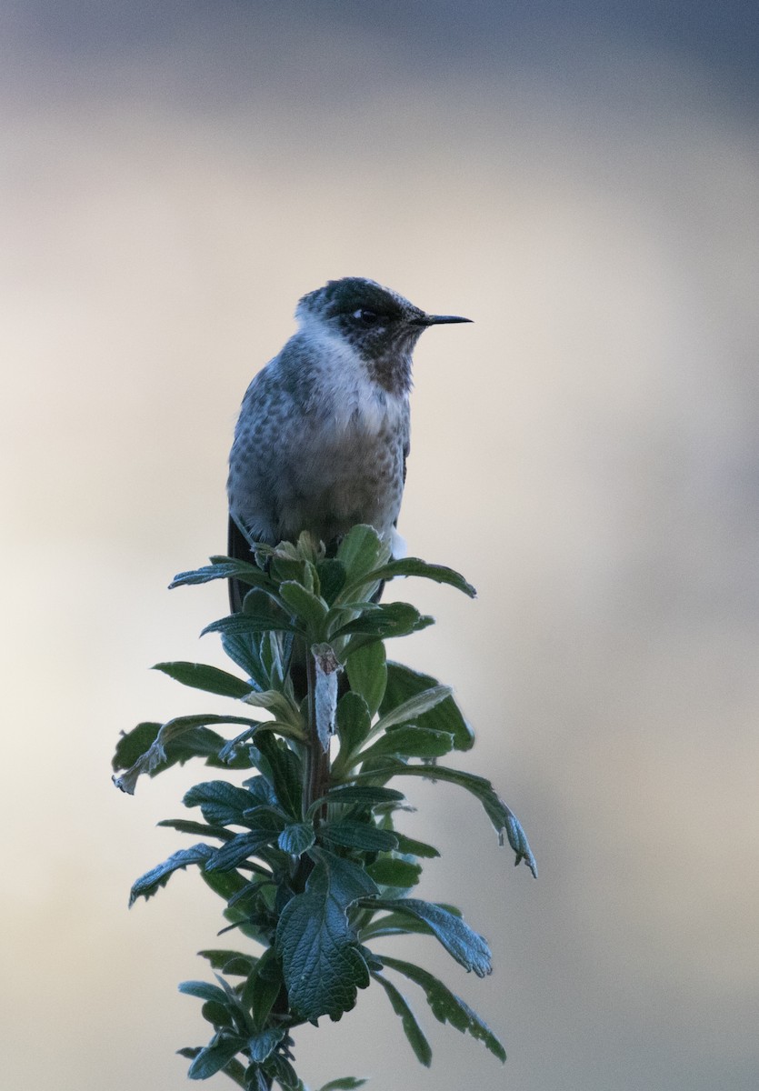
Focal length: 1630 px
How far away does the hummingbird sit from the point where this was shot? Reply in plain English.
The hummingbird appears at a camera distance of 40.2 cm.
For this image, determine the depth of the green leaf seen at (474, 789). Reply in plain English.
Looking through the camera, the green leaf seen at (474, 789) is about 29.2 cm away.
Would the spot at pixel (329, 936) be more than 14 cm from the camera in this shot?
yes
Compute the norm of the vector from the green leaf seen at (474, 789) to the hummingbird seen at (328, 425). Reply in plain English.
Between the green leaf seen at (474, 789) and the hummingbird seen at (328, 425), the distance is 13.6 cm.
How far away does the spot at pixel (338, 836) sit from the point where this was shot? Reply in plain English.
The spot at pixel (338, 836) is at a depth of 27.7 cm.
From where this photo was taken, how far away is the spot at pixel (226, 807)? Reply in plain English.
The spot at pixel (226, 807) has a depth from the camera of 28.6 cm.
